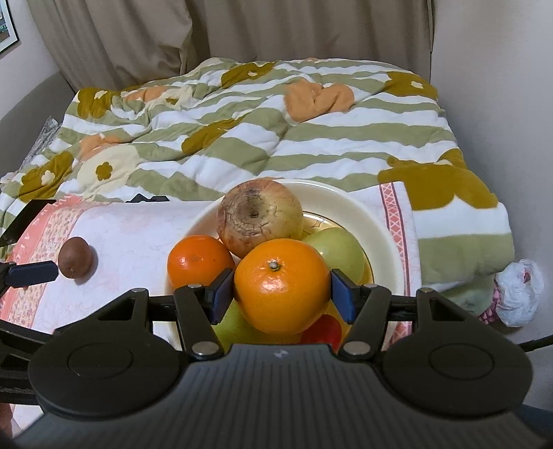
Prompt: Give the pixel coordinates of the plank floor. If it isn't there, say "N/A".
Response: N/A

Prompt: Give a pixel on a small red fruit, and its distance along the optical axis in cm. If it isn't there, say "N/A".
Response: (x=325, y=330), 16.4 cm

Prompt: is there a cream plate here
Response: Yes.

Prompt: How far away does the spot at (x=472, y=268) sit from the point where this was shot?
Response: 31.4 cm.

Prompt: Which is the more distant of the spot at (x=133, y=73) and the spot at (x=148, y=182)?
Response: The spot at (x=133, y=73).

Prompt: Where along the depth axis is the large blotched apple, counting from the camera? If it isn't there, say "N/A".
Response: 19.7 cm.

